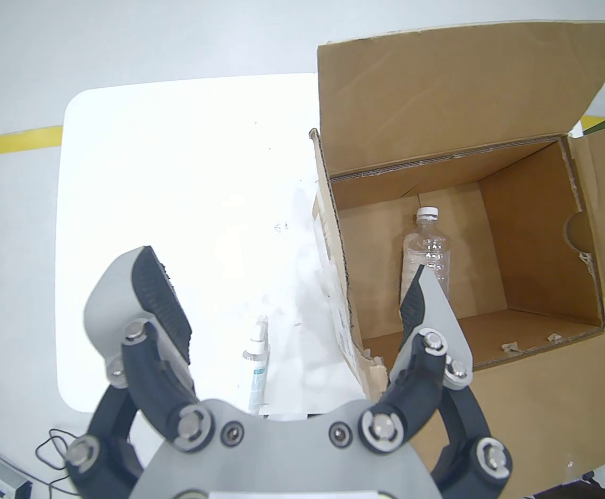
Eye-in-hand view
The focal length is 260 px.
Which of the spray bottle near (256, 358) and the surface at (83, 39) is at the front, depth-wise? the spray bottle near (256, 358)
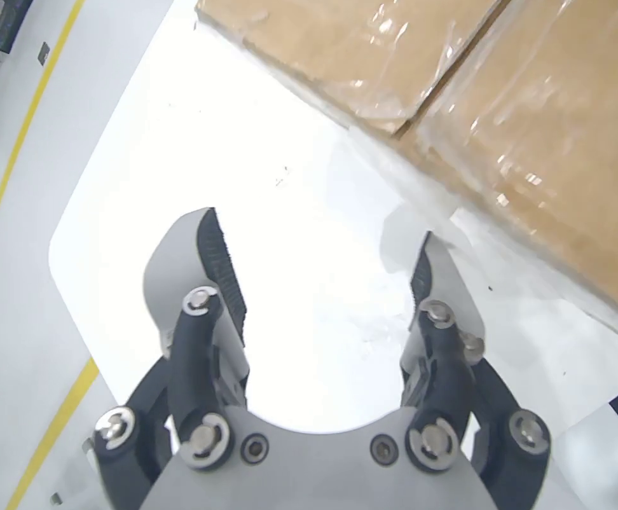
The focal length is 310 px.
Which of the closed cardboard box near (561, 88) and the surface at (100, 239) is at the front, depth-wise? the closed cardboard box near (561, 88)
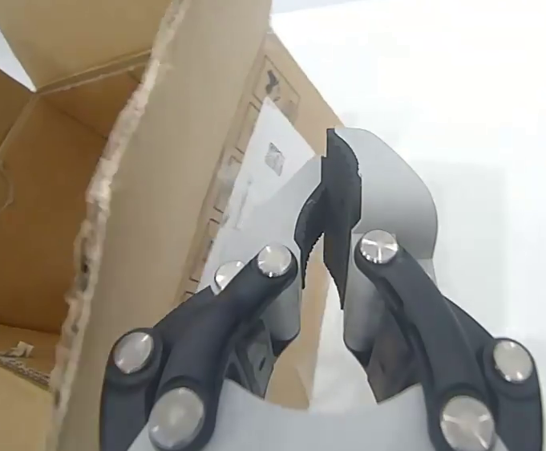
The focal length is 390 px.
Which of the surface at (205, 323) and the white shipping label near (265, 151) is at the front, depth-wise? the surface at (205, 323)
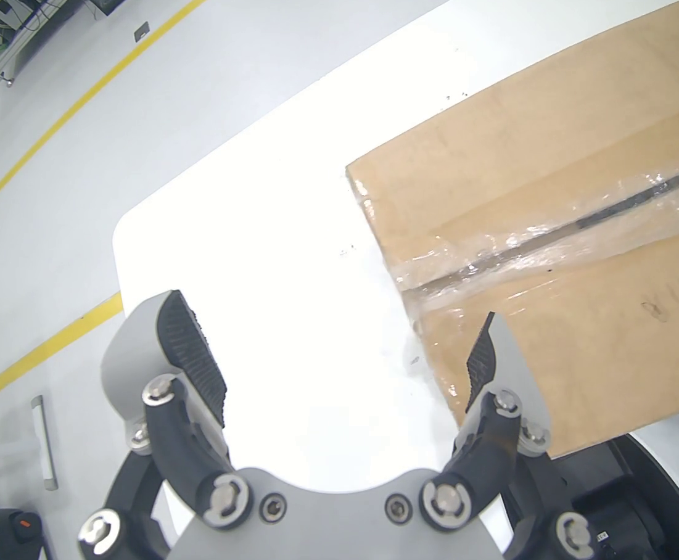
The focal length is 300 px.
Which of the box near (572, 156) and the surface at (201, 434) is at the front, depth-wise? the surface at (201, 434)
